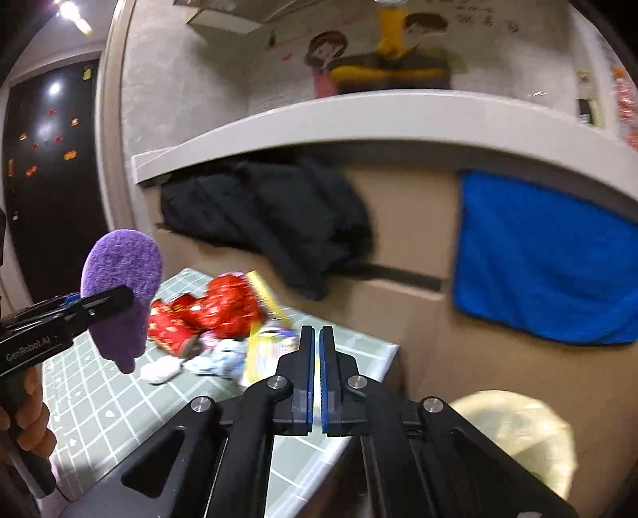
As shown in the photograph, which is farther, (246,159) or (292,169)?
(246,159)

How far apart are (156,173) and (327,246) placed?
58.0 centimetres

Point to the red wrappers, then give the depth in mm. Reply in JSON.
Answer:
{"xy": [207, 307], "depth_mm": 357}

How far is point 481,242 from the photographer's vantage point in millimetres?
217

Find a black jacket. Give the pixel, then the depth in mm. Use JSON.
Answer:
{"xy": [275, 223], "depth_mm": 351}

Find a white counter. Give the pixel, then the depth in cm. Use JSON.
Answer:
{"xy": [359, 119], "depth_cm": 22.5}

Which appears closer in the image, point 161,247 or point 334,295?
point 334,295

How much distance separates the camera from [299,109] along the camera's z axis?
25.5 centimetres

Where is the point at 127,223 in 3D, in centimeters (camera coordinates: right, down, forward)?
(-67.9, -16.5, 66.9)

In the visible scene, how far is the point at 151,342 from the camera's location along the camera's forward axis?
0.366 meters

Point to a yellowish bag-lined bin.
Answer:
(514,434)

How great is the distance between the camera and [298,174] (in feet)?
0.995

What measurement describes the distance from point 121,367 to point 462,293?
1.129 feet

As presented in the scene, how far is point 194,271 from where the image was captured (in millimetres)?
617

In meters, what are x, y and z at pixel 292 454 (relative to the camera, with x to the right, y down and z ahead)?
(-0.027, 0.196, 0.207)

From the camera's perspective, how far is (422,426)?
2.30 inches

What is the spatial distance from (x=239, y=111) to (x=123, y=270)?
1124 mm

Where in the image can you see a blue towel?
(546, 263)

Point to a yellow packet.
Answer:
(259, 346)

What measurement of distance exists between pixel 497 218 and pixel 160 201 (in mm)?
781

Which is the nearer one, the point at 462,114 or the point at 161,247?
the point at 462,114

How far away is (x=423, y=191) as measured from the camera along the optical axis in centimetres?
24.3

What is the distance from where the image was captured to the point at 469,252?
0.229 meters
